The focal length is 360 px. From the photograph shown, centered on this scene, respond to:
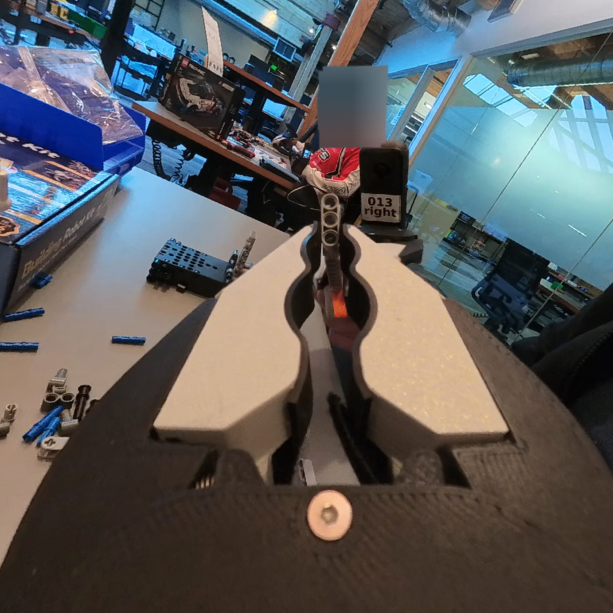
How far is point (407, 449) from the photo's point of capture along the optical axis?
69mm

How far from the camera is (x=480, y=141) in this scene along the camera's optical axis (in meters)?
3.05

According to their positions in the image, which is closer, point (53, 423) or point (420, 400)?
point (420, 400)

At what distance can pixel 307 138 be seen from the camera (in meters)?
2.46

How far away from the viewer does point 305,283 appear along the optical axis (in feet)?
0.35

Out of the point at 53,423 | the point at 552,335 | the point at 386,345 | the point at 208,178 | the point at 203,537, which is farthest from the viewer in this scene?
the point at 208,178

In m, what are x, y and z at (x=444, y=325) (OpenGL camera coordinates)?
(0.034, -0.004, -0.085)

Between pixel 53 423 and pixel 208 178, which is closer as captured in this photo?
pixel 53 423

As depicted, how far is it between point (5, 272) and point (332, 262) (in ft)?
0.78

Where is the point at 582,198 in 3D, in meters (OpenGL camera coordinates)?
(1.769, 0.697, -2.086)

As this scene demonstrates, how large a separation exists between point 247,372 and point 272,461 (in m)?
0.21

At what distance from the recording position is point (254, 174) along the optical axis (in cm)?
168.7

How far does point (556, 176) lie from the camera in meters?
2.27

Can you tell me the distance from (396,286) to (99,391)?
235 mm

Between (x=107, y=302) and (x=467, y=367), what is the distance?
33.1cm

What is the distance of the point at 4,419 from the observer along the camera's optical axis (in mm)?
217

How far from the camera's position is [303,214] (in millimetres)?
2087

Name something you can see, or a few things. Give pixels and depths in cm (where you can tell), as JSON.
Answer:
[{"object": "orange connector", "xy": [339, 306]}, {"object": "black perforated plate", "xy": [188, 265], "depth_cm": 39.9}, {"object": "dark chair", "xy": [512, 279], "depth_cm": 281.8}]
